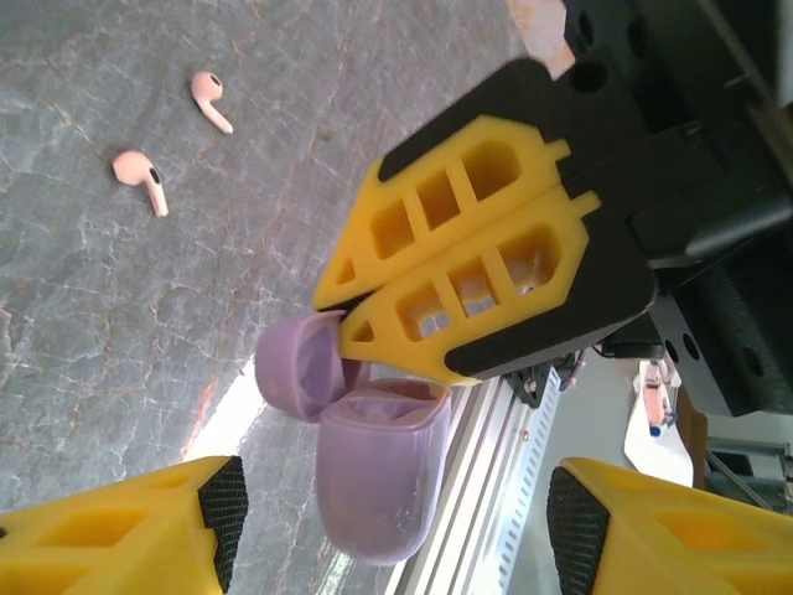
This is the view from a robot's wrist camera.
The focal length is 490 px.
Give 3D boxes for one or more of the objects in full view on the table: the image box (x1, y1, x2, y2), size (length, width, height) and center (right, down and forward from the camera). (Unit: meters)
1. pink wireless earbud: [191, 71, 233, 134]; [0.031, 0.011, 0.016]; [-0.099, -0.104, 0.260] m

